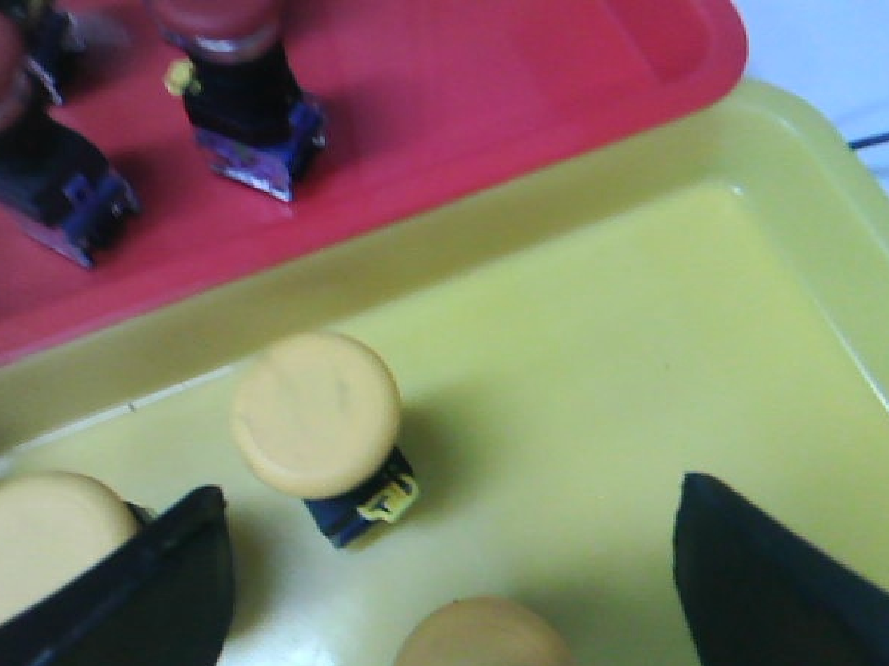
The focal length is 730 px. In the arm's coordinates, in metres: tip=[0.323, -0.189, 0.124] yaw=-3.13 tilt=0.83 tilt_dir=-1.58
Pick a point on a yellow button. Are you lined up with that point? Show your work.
Yellow button: pixel (316, 405)
Going straight down, the gripper lands at: (463, 581)
Offset right in the image ≈ -0.033 m
Offset up in the image ≈ 0.036 m
Image right, in the arm's axes = (cos(yaw), sin(yaw)) = (cos(-3.13), sin(-3.13)) = (-1.000, -0.012)
Image up, in the arm's axes = (-sin(yaw), cos(yaw)) = (0.012, -1.000)
Move = offset right · image right + offset up · image up = -0.033 · (-1.000, -0.012) + 0.036 · (0.012, -1.000) = (0.033, -0.036) m
Goal = tip + move = (0.323, -0.189) + (0.033, -0.036) = (0.356, -0.225) m
Length of the move = √(0.033² + (-0.036)²) = 0.049 m
Lined up (within 0.02 m)? 0.049 ≥ 0.02, so no
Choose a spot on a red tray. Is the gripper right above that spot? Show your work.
Red tray: pixel (451, 96)
Going straight down, the gripper lands at: (463, 581)
Offset right in the image ≈ 0.000 m
Offset up in the image ≈ 0.193 m
Image right, in the arm's axes = (cos(yaw), sin(yaw)) = (cos(-3.13), sin(-3.13)) = (-1.000, -0.012)
Image up, in the arm's axes = (-sin(yaw), cos(yaw)) = (0.012, -1.000)
Move = offset right · image right + offset up · image up = 0.000 · (-1.000, -0.012) + 0.193 · (0.012, -1.000) = (0.002, -0.193) m
Goal = tip + move = (0.323, -0.189) + (0.002, -0.193) = (0.325, -0.382) m
Length of the move = √(0.002² + (-0.193)²) = 0.193 m
Lined up (within 0.02 m)? 0.193 ≥ 0.02, so no
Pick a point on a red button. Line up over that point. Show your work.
Red button: pixel (2, 45)
Going straight down, the gripper lands at: (463, 581)
Offset right in the image ≈ -0.118 m
Offset up in the image ≈ 0.133 m
Image right, in the arm's axes = (cos(yaw), sin(yaw)) = (cos(-3.13), sin(-3.13)) = (-1.000, -0.012)
Image up, in the arm's axes = (-sin(yaw), cos(yaw)) = (0.012, -1.000)
Move = offset right · image right + offset up · image up = -0.118 · (-1.000, -0.012) + 0.133 · (0.012, -1.000) = (0.120, -0.132) m
Goal = tip + move = (0.323, -0.189) + (0.120, -0.132) = (0.443, -0.321) m
Length of the move = √(0.120² + (-0.132)²) = 0.178 m
Lined up to begin with (within 0.02 m)? 0.178 ≥ 0.02, so no
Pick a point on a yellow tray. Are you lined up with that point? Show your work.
Yellow tray: pixel (691, 296)
Going straight down, the gripper lands at: (463, 581)
Offset right in the image ≈ 0.083 m
Offset up in the image ≈ 0.104 m
Image right, in the arm's axes = (cos(yaw), sin(yaw)) = (cos(-3.13), sin(-3.13)) = (-1.000, -0.012)
Image up, in the arm's axes = (-sin(yaw), cos(yaw)) = (0.012, -1.000)
Move = offset right · image right + offset up · image up = 0.083 · (-1.000, -0.012) + 0.104 · (0.012, -1.000) = (-0.082, -0.105) m
Goal = tip + move = (0.323, -0.189) + (-0.082, -0.105) = (0.241, -0.294) m
Length of the move = √((-0.082)² + (-0.105)²) = 0.133 m
Lined up (within 0.02 m)? 0.133 ≥ 0.02, so no
